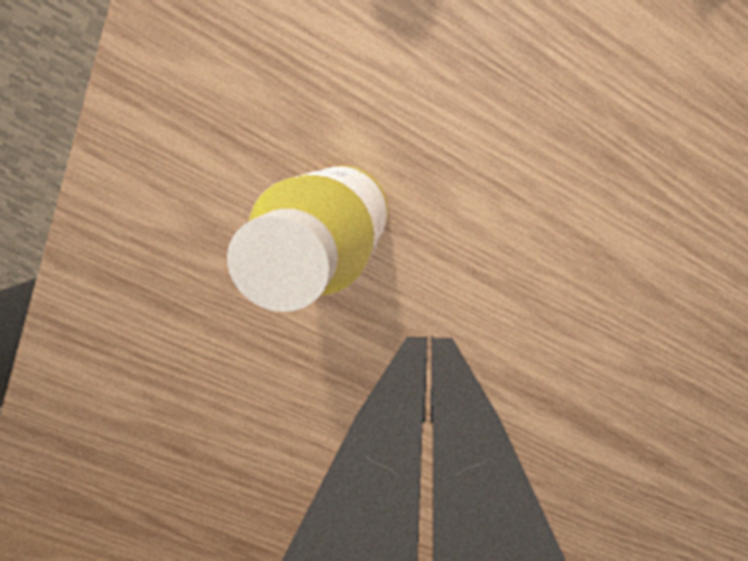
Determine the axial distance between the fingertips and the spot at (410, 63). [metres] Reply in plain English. Along where the gripper points, the separation between its tips and the spot at (410, 63) is 0.124 m.
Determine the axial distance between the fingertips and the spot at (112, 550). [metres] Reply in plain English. Along where the gripper points, the separation between its tips and the spot at (112, 550) is 0.111 m.
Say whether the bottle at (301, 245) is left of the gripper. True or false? True
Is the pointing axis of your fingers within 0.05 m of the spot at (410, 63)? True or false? False
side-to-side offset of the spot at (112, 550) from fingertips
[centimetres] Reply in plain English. To line the gripper up with the spot at (112, 550), it needs to move 24.5 cm left.
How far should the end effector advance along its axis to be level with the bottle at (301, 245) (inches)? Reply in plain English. Depth-wise, along the approach, the bottle at (301, 245) lies in front of the fingers by 0.2 in.
